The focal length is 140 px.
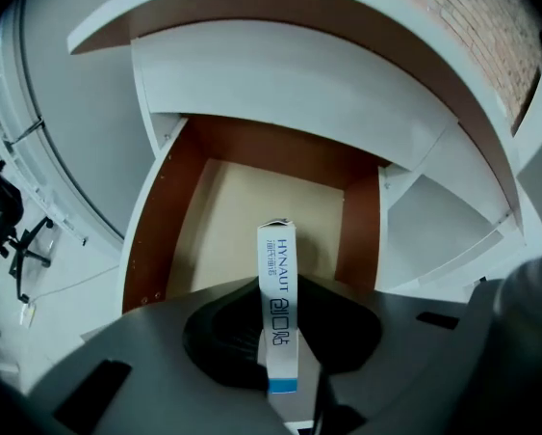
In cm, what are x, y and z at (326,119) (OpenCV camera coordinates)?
(4.7, -8.2, 10.2)

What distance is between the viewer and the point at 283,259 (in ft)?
0.276

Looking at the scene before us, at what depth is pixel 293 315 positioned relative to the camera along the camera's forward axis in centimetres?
9.0

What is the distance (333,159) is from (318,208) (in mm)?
92

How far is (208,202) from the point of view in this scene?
247 millimetres

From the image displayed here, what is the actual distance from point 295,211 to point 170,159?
206 mm

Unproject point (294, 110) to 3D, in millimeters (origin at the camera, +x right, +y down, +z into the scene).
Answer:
(19, -88, 101)

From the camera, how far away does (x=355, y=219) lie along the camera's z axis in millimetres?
206

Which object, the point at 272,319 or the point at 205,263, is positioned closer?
the point at 272,319

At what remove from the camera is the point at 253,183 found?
10.15 inches

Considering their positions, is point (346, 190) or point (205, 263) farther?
point (346, 190)

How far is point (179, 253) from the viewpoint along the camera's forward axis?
0.227 m

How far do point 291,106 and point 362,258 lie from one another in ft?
0.633

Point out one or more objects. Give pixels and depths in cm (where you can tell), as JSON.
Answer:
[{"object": "box", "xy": [275, 257], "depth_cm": 8.4}, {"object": "open drawer", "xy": [239, 200], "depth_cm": 25.0}, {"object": "desk", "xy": [283, 68]}]

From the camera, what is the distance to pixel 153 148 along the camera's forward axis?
144mm

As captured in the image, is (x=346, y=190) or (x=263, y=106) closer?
(x=263, y=106)

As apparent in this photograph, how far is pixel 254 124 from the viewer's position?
16.5 centimetres

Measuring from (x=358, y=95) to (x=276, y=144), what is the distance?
129 mm
